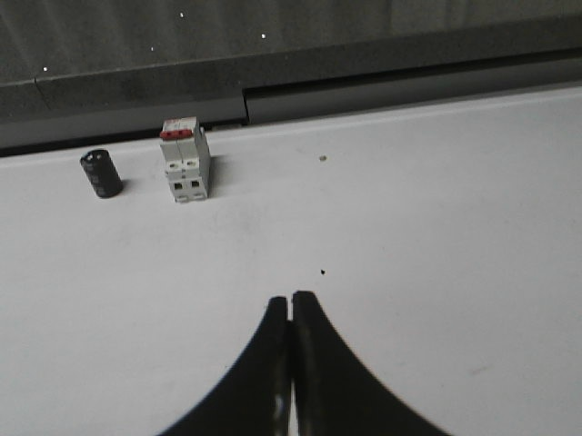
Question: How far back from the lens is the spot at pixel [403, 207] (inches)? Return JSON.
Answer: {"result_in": 17.1}

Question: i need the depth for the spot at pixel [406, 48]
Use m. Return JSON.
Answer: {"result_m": 0.508}

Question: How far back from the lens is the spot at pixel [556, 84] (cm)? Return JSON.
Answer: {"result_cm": 57.6}

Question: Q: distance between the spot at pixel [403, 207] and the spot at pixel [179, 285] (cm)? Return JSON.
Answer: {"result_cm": 22.2}

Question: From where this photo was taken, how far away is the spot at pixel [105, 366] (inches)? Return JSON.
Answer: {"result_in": 13.3}

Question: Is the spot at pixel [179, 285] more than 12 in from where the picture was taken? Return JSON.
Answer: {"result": true}

